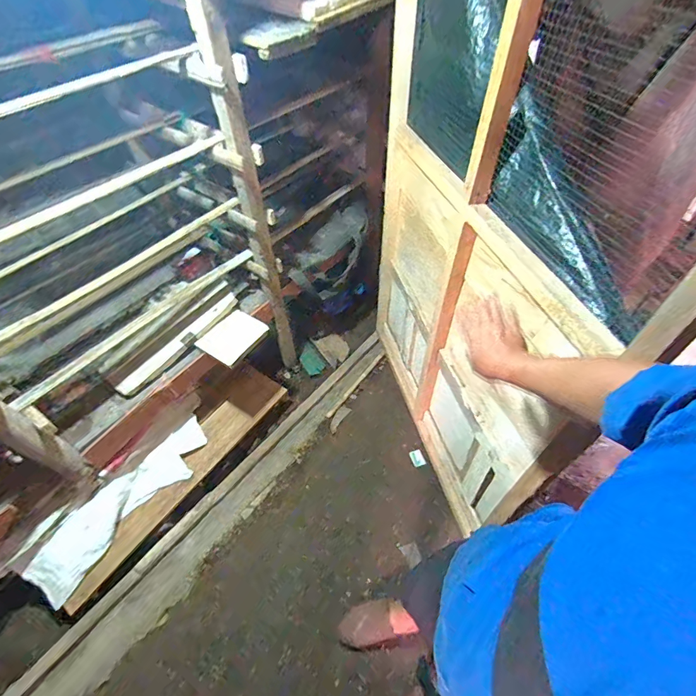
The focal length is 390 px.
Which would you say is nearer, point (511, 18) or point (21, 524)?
point (511, 18)

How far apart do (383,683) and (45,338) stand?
1477 millimetres

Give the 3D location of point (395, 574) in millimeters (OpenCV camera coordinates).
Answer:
(154, 733, 1256)

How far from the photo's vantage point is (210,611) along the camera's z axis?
124.6 cm

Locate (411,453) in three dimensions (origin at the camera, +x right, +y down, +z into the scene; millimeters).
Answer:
(256, 424, 1565)

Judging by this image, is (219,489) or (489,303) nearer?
(489,303)

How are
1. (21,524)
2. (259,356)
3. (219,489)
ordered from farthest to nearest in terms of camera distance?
(259,356) → (219,489) → (21,524)

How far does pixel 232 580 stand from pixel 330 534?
0.353 metres

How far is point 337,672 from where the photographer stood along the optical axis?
44.15 inches

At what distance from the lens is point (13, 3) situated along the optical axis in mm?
918

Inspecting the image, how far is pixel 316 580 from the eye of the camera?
1.257 meters

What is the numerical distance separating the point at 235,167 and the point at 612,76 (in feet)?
2.745

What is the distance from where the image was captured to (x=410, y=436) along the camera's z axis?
161.6 centimetres

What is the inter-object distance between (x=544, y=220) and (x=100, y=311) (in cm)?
146.9

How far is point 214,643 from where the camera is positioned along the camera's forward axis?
1.204 meters

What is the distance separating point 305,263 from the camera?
1.628m

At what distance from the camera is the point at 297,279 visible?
1.507m

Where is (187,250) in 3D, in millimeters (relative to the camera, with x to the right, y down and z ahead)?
(-638, -387, 1540)

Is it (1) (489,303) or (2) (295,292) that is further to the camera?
(2) (295,292)

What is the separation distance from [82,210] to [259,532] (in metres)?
1.330

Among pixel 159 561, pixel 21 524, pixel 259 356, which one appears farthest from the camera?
pixel 259 356

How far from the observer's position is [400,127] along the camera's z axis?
47.08 inches

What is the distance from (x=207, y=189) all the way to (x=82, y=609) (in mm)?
1427
